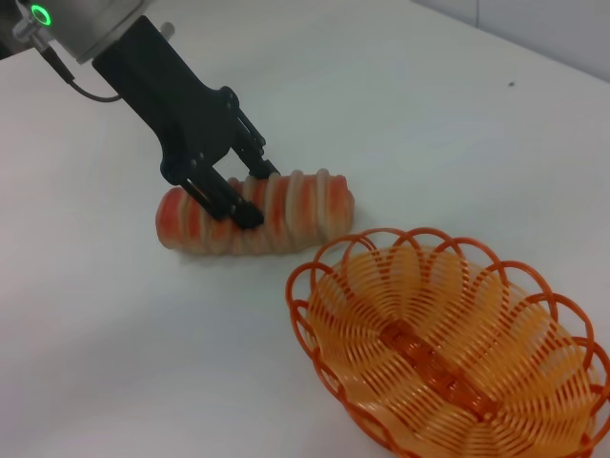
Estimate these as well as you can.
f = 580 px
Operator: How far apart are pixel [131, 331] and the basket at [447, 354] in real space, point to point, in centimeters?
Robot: They're about 20.5 cm apart.
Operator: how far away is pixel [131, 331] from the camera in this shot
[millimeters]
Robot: It's 384 mm away.
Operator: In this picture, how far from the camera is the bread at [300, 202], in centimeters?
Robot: It's about 39.1 cm away.
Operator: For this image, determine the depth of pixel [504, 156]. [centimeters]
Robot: Depth: 44.8 cm.
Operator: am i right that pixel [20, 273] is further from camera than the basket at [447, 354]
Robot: Yes.
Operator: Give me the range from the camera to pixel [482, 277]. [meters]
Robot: 0.337 m.
